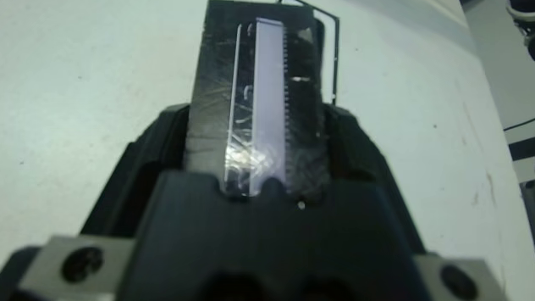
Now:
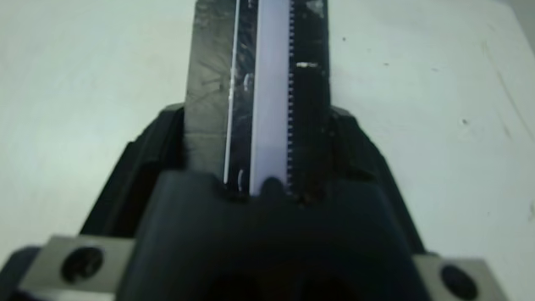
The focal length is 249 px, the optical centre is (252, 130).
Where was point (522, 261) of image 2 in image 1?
[466, 229]
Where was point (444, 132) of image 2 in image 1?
[417, 128]
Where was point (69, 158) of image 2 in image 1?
[166, 68]
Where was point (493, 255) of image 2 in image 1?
[443, 216]
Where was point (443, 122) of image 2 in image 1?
[417, 121]
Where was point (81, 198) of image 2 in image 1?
[171, 94]
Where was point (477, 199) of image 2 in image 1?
[434, 177]
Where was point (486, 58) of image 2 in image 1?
[456, 91]
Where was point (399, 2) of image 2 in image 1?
[398, 37]
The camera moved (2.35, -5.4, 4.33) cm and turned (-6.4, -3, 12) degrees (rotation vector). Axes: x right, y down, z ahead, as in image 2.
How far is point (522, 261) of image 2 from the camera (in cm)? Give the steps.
In image 1: (466, 229)
Lens distortion: too large to triangulate
Depth ≈ 12.8 cm
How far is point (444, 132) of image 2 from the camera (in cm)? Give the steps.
In image 1: (417, 128)
Lens distortion: small
Without the rotation = (417, 128) rotated by (6.4, 3, -12) degrees = (432, 62)
Shift in y = 62 - 132 = -70 px
Pixels from centre = 62 - 130 = -68 px
Depth = (focal length × move down - pixels from centre × move ahead) / shift = (249 × (-5.4) - (-68) × 4.33) / (-70) = (-1344.6 - (-294.44)) / (-70) = -1050.16 / (-70) = 15.0 cm
